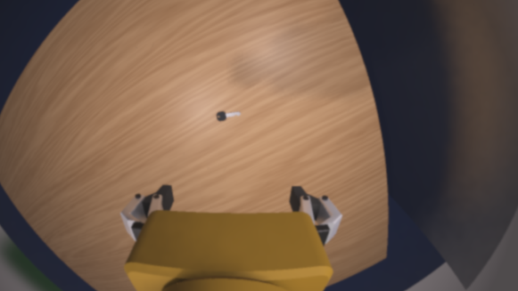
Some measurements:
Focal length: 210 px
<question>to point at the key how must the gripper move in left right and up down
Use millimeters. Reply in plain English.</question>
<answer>Adjust 17 mm to the left and 5 mm up.</answer>
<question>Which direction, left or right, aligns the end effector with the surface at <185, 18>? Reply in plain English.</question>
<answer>It's left for the surface at <185, 18>.</answer>
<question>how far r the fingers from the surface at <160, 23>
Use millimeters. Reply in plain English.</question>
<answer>347 mm in a straight line.</answer>
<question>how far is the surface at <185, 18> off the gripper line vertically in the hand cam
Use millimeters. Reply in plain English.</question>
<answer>Jog 194 mm up.</answer>
